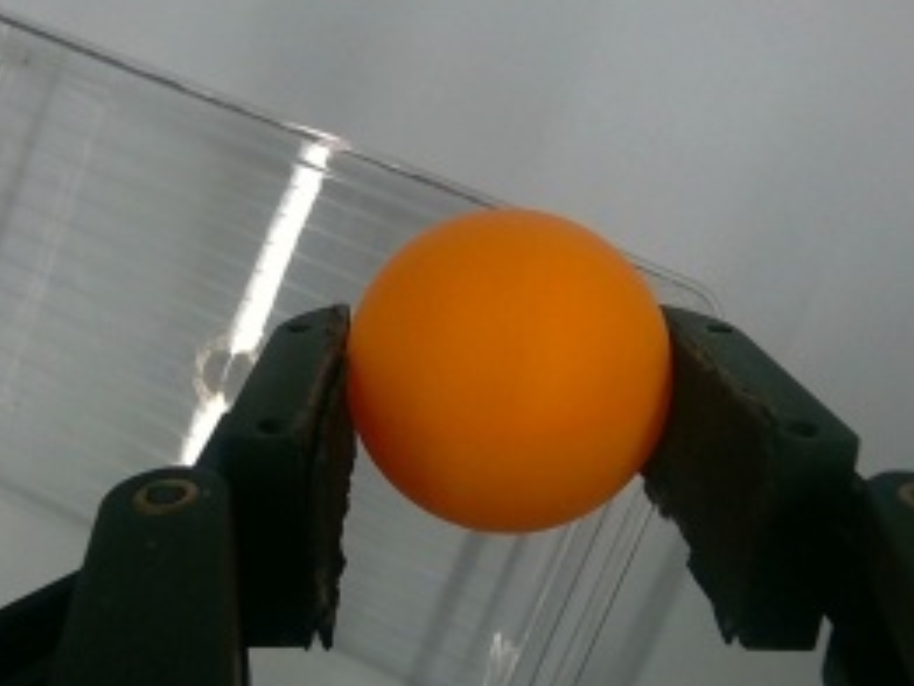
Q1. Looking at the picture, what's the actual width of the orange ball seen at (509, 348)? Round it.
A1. I'd put it at 3 centimetres.

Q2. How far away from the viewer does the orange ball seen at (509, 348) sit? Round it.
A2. Close to 7 centimetres.

